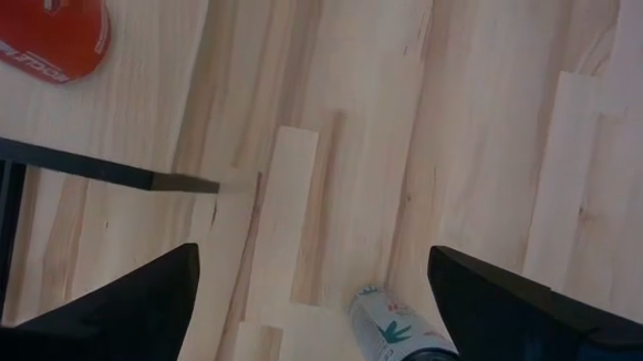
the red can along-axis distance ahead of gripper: 9.3 cm.
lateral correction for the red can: Left.
